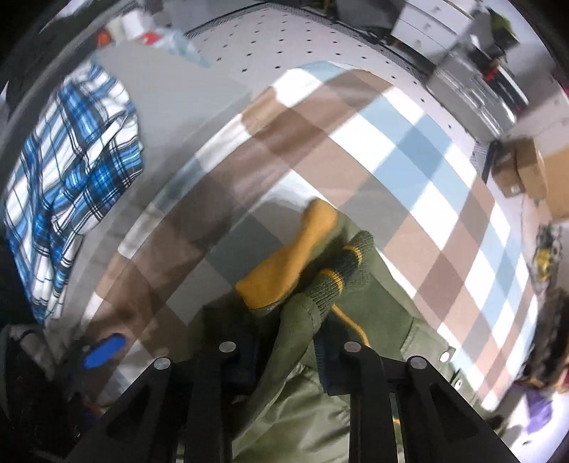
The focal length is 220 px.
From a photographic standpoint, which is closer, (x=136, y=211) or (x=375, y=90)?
(x=136, y=211)

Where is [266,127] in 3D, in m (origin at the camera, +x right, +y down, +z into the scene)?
(-0.026, -0.135, 0.221)

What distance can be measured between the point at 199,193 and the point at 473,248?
36.3 centimetres

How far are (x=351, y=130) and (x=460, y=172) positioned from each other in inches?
7.45

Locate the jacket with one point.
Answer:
(295, 331)

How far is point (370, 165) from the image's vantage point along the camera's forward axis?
23.0 centimetres

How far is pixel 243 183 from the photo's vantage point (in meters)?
0.214

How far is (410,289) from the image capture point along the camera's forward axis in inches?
8.56

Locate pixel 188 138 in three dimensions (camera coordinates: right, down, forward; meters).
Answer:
(-0.107, -0.114, 0.195)

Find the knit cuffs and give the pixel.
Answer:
[356, 256]

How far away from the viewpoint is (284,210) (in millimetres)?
214

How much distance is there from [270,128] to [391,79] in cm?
101.7

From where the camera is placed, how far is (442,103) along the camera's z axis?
2.460ft

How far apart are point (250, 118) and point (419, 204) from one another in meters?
0.224

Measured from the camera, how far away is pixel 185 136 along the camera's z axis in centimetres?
19.4

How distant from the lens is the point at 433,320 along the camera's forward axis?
216 millimetres

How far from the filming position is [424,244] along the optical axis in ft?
0.742
